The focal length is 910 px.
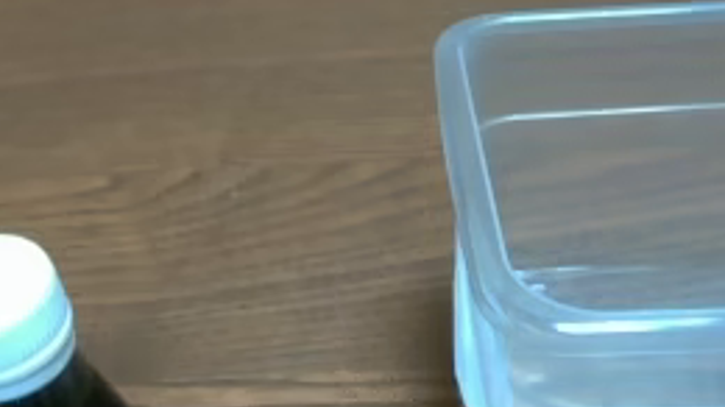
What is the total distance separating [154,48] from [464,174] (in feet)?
0.99

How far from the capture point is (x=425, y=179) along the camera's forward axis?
384mm

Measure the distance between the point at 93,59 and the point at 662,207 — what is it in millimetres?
291

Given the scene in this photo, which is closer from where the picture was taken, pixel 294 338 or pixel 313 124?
pixel 294 338

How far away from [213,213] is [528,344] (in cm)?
20.6

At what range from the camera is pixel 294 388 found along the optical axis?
0.29m

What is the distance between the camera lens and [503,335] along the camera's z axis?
7.44 inches

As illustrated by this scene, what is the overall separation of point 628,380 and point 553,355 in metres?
0.02

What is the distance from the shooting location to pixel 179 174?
1.283ft

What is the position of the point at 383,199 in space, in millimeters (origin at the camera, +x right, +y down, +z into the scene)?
(8, -1, 374)

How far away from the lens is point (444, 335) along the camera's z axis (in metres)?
0.31

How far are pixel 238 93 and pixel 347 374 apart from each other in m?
0.19

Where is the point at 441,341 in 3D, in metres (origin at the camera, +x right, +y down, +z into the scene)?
(0.027, 0.048, 0.309)

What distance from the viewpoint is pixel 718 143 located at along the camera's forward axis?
1.012 ft

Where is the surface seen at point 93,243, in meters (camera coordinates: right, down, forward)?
(-0.107, 0.016, 0.357)

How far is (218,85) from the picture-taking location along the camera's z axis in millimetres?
449

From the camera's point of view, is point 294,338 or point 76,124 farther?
point 76,124

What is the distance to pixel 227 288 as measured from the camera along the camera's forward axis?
33.3 centimetres

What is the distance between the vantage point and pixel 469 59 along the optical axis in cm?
27.2

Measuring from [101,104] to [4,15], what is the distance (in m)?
0.13
